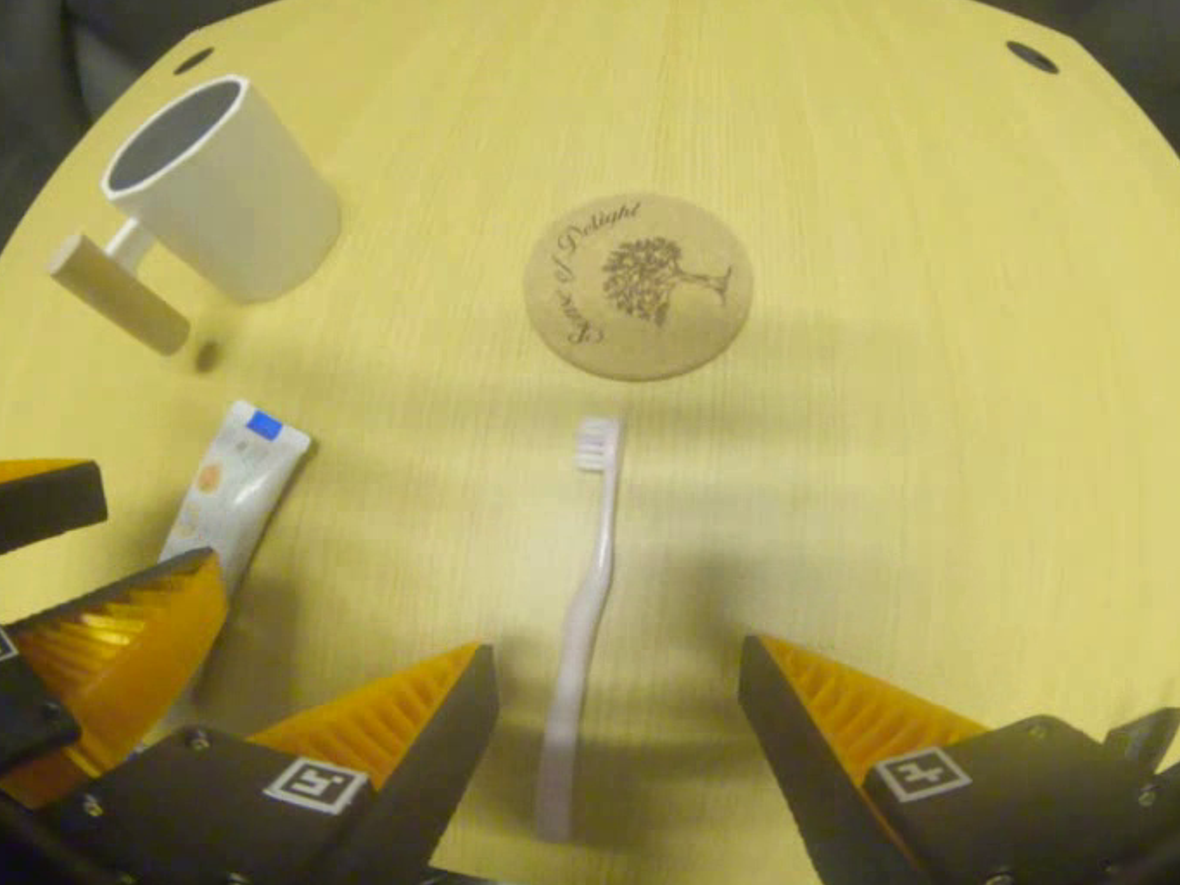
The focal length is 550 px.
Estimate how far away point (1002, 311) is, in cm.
21.1
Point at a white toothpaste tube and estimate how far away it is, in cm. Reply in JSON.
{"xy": [256, 450], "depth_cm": 18.7}
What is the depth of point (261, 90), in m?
0.321
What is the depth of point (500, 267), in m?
0.233
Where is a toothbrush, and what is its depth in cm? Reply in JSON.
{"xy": [602, 432], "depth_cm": 20.3}
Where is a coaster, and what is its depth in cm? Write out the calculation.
Location: (640, 268)
Opposite edges: (524, 286), (752, 286)
Size in pixels = 752 - 524 = 228 px
Physical size ≈ 9.4 cm
Depth = focal length × physical size / size in pixels = 550 × 9.4 / 228 = 22.7 cm
